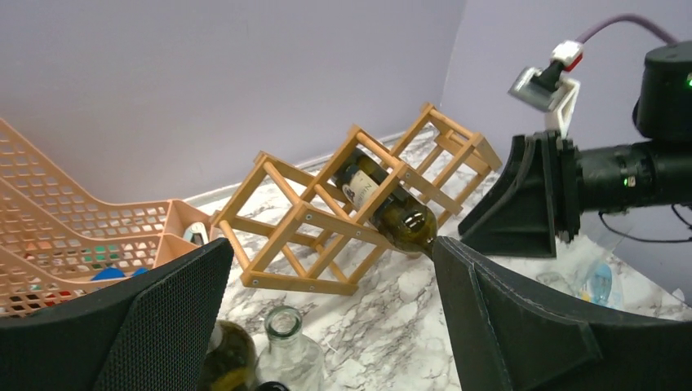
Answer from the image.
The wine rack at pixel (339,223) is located 302 mm from the end effector's fingertips.
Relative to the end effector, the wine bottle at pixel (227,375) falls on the left.
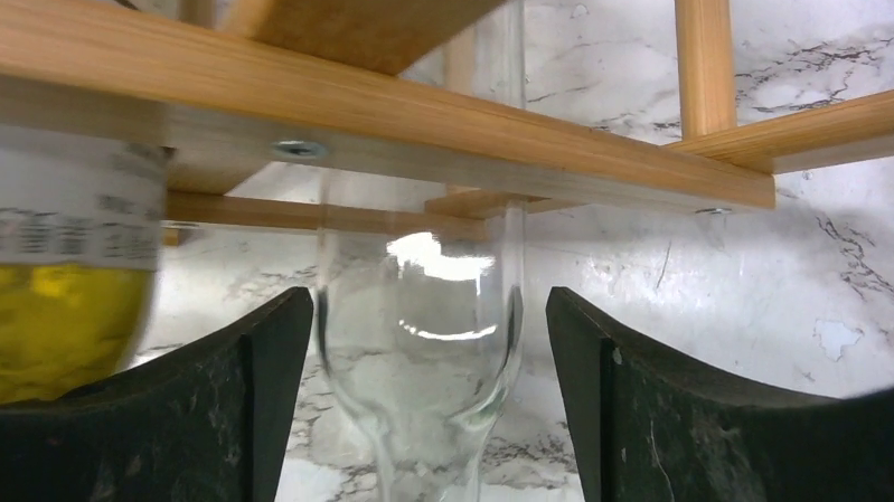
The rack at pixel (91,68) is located 113 mm from the end effector's fingertips.
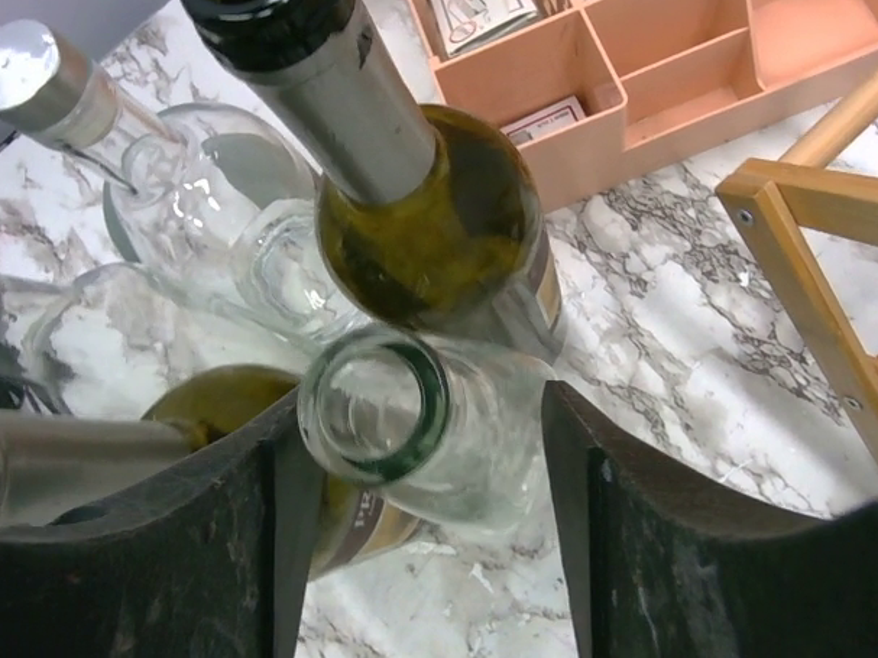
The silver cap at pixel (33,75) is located 157 mm from the end effector's fingertips.
